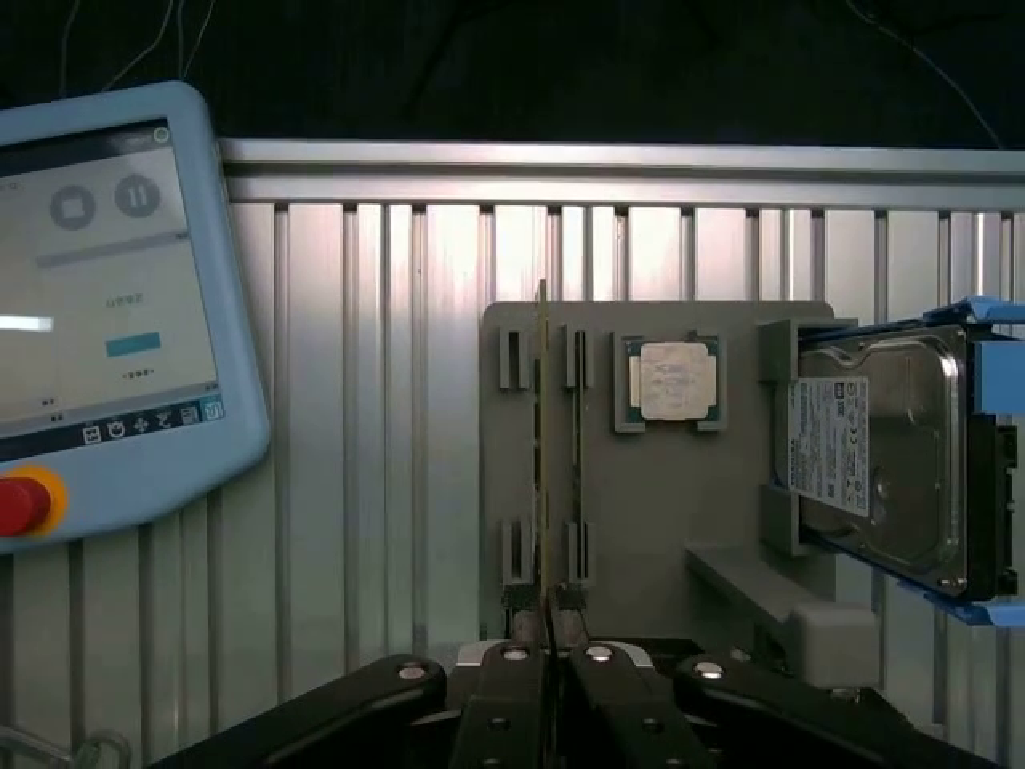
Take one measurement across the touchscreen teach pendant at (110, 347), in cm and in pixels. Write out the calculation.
True size ≈ 22.7 cm
Edges: (69, 100), (140, 523)
Size in pixels = √((140 - 69)² + (523 - 100)²) = 429 px
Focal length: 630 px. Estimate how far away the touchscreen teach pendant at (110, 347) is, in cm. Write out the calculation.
Depth = focal length × true size / size in pixels = 630 × 22.7 / 429 = 33.3 cm
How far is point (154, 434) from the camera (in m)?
0.326
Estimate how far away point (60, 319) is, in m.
0.331
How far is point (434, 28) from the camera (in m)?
1.166
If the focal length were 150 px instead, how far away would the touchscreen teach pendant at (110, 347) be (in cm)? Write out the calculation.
Depth = focal length × true size / size in pixels = 150 × 22.7 / 429 = 7.9 cm
